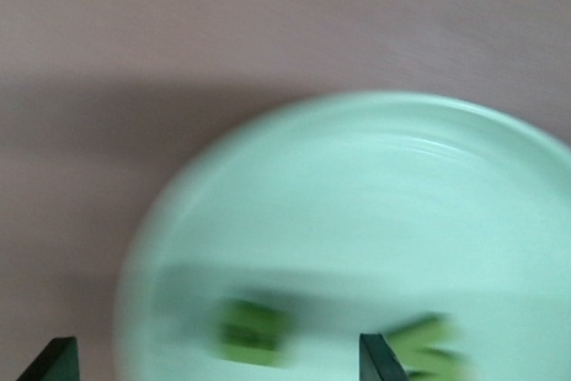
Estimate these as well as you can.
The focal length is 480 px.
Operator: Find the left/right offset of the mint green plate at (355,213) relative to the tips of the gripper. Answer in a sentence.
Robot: Centering the tool tip on the mint green plate calls for a sideways translation of 5.4 centimetres to the right.
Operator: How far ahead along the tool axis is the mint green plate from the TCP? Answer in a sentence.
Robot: To be level with the mint green plate, the gripper must still advance 3.6 centimetres.
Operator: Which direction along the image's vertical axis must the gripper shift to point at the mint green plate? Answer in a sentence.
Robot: Going by the hand-eye camera, the hand must shift toward the mint green plate up.
